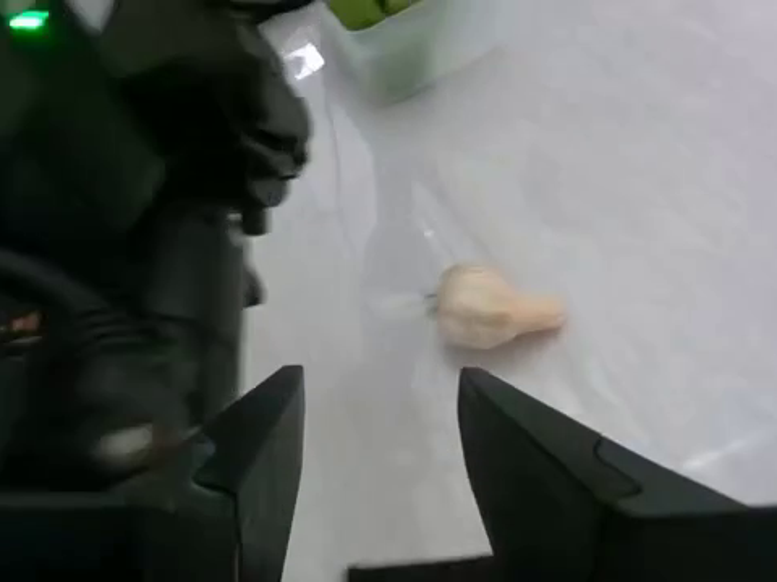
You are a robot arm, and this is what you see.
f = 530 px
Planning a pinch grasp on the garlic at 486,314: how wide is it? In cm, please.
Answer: I'd put it at 3.2 centimetres.
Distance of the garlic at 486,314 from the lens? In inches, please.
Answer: About 9.6 inches from the camera.
